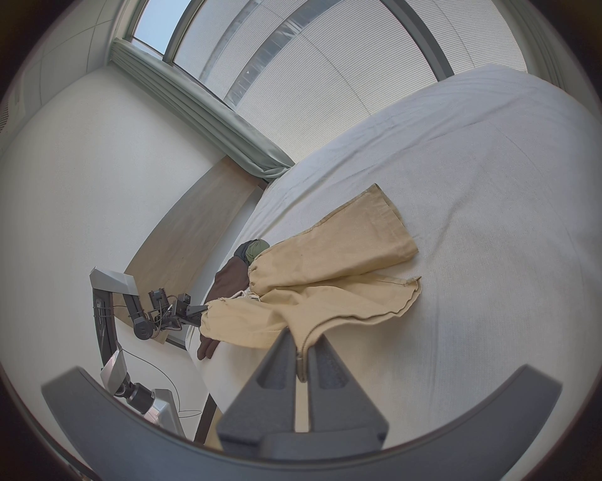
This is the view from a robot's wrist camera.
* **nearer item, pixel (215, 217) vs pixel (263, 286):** pixel (263, 286)
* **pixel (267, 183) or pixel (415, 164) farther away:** pixel (267, 183)
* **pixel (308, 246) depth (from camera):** 39.0 centimeters
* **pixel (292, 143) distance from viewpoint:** 122.5 centimeters
